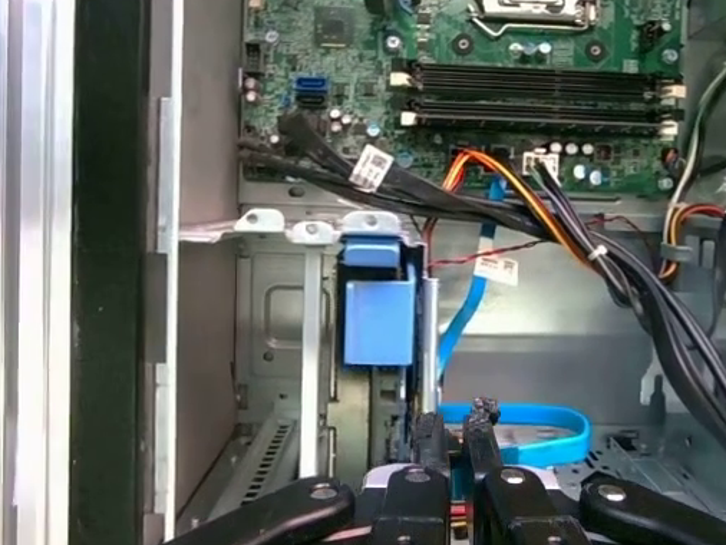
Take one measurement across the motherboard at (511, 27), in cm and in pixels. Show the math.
Physical span ≈ 24.3 cm
Endpoints: (245, 23), (681, 30)
Span in pixels = √((681 − 245)² + (30 − 23)²) = 436 px
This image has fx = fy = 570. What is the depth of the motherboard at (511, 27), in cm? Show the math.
Depth = focal length × physical span / span in pixels = 570 × 24.3 / 436 = 31.8 cm
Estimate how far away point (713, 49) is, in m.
0.33
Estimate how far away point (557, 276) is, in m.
0.34
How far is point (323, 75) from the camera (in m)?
0.31
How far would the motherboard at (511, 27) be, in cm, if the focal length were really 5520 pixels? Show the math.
Depth = focal length × physical span / span in pixels = 5520 × 24.3 / 436 = 307.7 cm
